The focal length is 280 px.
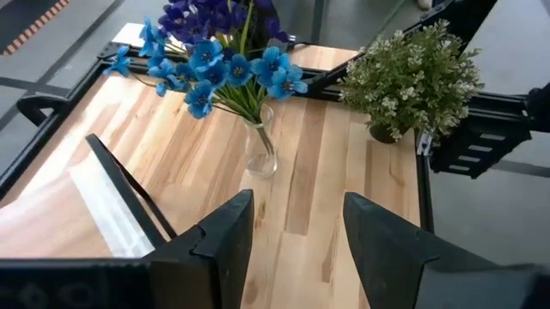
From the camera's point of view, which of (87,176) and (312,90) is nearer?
(87,176)

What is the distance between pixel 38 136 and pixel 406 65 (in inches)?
27.26

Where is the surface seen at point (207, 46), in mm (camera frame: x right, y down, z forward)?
(-61, -98, 246)

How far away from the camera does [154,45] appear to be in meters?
0.27

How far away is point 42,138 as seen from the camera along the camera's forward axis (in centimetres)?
55.6

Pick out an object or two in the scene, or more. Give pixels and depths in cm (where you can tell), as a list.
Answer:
- bushy green plant (412, 77): 38.3 cm
- clear vase (260, 150)

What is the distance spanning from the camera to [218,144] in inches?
21.77

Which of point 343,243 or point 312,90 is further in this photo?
point 312,90

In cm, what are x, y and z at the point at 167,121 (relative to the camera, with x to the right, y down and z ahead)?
(-23.1, -7.5, 58.5)

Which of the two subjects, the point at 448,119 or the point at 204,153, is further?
the point at 204,153

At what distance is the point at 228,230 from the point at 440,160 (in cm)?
74.3

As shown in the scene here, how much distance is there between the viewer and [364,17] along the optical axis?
216.9cm

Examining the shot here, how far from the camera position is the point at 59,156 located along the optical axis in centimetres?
54.1

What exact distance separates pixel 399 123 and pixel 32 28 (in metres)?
3.00

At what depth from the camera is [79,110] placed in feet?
1.99

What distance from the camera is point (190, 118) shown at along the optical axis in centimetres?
58.9

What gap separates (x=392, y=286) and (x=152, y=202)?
1.578 feet

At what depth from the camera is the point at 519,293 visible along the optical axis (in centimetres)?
3.8
